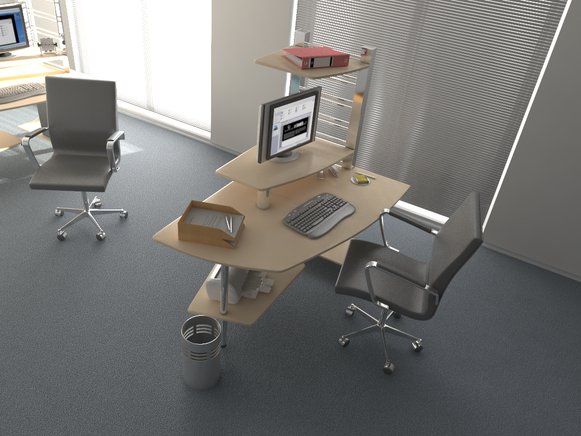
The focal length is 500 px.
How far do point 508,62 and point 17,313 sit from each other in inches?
144

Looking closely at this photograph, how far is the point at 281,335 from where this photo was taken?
316cm

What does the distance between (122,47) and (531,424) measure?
5.00m

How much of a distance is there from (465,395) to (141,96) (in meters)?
4.43

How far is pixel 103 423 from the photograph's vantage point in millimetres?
2558

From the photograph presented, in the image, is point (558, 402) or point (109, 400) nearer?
point (109, 400)

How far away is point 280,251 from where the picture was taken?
268cm

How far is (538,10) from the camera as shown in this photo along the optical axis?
332cm

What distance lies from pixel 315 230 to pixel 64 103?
83.7 inches

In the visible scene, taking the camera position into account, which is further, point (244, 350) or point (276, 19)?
point (276, 19)

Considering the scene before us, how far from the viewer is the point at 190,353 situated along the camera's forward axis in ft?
8.60

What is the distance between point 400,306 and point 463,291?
1.15m

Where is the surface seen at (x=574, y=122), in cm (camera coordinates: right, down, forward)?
(195, -65, 345)

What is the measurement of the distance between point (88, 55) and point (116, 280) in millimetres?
3356

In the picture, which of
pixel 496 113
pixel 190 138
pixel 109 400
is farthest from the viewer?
pixel 190 138

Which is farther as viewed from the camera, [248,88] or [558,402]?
[248,88]

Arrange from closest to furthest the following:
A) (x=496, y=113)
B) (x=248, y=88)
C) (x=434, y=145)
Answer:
(x=496, y=113), (x=434, y=145), (x=248, y=88)

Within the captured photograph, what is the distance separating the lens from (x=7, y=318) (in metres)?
3.06

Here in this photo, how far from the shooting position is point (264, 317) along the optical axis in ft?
10.7

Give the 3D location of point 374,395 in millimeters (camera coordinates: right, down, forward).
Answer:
(474, 1008, 2852)

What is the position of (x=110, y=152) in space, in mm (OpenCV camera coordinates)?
(-1227, -446, 3426)

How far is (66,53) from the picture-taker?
14.6 feet

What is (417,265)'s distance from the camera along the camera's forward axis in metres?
3.07
